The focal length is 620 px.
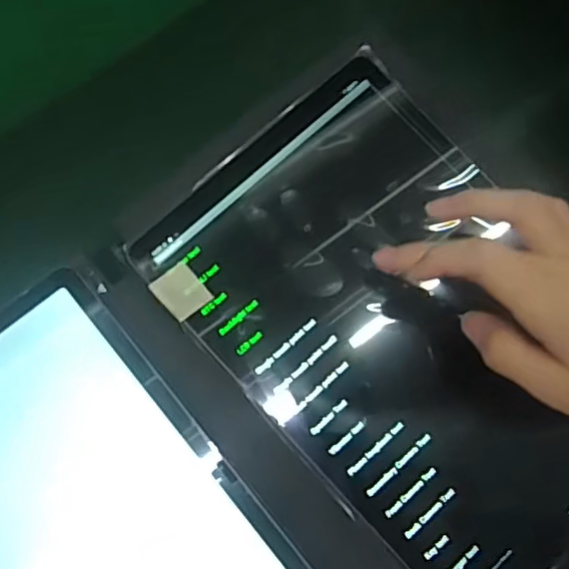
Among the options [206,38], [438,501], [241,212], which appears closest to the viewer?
[438,501]

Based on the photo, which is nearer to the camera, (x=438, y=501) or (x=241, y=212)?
(x=438, y=501)

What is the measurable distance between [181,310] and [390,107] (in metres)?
0.152

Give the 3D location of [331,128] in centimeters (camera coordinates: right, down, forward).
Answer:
(2.5, -8.0, 33.2)

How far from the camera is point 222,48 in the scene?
37.8cm

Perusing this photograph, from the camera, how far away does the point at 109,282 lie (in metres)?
0.326

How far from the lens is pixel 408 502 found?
0.290 metres

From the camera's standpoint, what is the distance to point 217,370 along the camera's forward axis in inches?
11.99

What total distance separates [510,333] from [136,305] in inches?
7.03

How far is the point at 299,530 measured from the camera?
11.61 inches

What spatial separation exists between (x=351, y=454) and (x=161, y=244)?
0.141 metres

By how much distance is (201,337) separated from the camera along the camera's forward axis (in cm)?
30.9

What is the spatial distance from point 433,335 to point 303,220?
8.8 centimetres

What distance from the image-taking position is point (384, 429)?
0.298m

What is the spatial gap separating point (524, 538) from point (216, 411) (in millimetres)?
162

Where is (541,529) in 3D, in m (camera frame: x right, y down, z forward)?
(0.126, 0.120, 0.288)

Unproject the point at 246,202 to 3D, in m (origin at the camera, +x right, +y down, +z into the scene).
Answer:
(-0.018, -0.040, 0.324)

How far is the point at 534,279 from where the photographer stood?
9.25 inches

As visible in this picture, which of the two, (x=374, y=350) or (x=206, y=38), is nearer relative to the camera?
(x=374, y=350)

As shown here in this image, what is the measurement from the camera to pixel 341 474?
0.960 ft

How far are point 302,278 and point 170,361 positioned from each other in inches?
3.02

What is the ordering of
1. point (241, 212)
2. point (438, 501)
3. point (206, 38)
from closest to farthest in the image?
point (438, 501), point (241, 212), point (206, 38)

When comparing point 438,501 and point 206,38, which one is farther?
point 206,38
